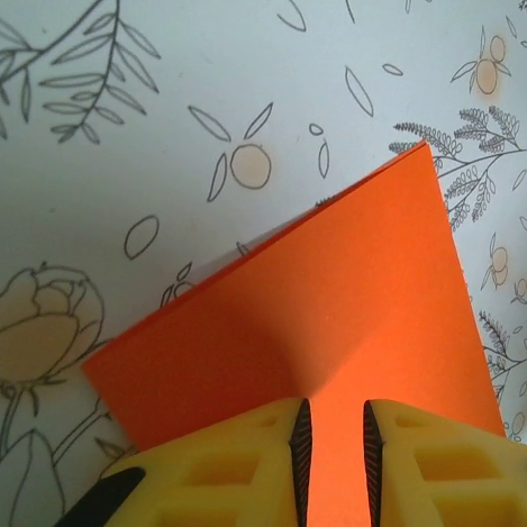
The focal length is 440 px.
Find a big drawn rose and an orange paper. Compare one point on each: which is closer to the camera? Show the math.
Big drawn rose: at (42, 324), depth ~ 6.9 cm
Orange paper: at (344, 312), depth ~ 10.7 cm
Depths: 6.9 < 10.7
Closer to the camera: big drawn rose
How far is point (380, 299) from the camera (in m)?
0.114
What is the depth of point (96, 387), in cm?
7.4
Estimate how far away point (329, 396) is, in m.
0.106
